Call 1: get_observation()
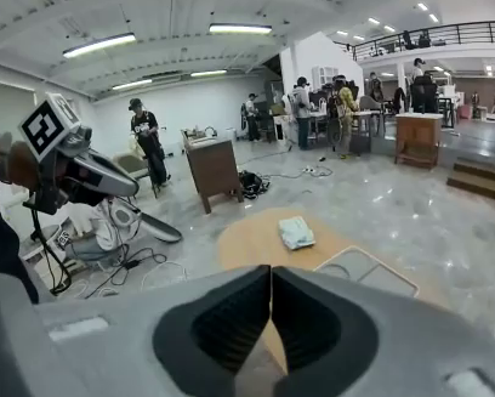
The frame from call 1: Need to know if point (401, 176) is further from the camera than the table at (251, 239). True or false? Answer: True
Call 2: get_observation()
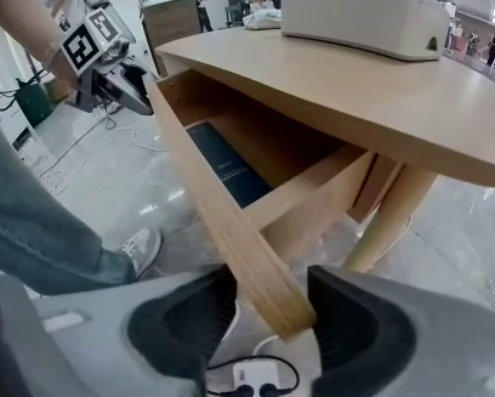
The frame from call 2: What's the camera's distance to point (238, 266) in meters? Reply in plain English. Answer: Point (238, 266) is at a depth of 0.10 m.
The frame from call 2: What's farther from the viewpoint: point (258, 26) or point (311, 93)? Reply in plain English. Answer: Of point (258, 26) and point (311, 93), the camera is farther from point (258, 26).
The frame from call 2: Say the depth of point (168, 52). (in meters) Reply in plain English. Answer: The camera sees point (168, 52) at a depth of 0.32 m.
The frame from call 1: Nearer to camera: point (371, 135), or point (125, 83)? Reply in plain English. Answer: Of point (371, 135) and point (125, 83), the shallower in depth is point (371, 135).
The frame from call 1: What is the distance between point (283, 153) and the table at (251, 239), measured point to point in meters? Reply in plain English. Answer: Taking depth into account, point (283, 153) and the table at (251, 239) are 3.39 m apart.
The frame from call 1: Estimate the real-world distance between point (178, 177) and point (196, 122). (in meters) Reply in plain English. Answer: The estimated distance from point (196, 122) to point (178, 177) is 2.78 m.
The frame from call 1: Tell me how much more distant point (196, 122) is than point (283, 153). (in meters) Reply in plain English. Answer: Compared with point (283, 153), point (196, 122) is farther from the lens by 1.64 m.
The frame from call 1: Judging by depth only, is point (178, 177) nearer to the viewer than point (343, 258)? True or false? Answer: False
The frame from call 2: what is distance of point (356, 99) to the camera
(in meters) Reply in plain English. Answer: The camera sees point (356, 99) at a depth of 0.08 m.
